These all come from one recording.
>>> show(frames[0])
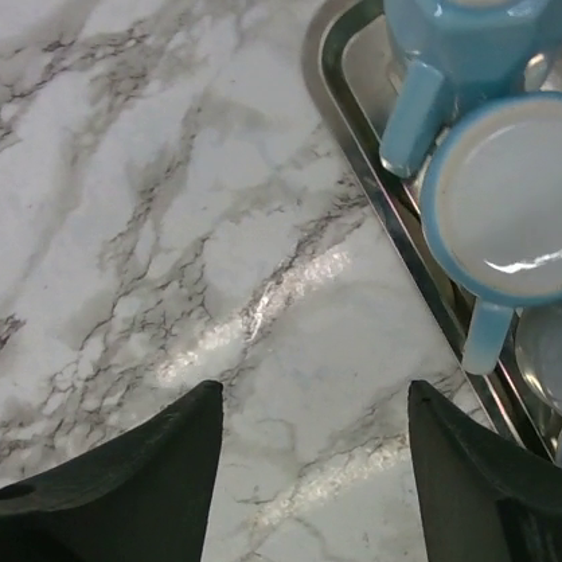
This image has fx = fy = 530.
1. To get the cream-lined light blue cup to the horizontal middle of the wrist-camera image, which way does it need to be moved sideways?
Left
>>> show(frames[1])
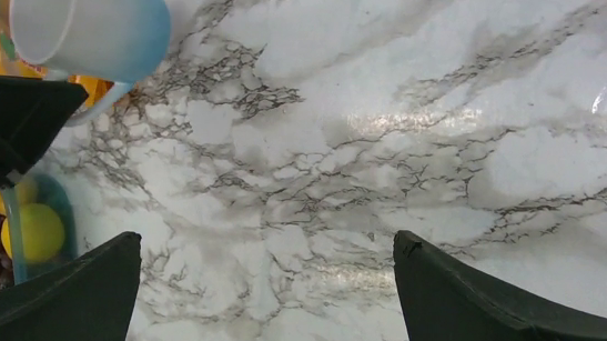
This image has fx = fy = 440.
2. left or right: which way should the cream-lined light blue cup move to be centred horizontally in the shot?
Right
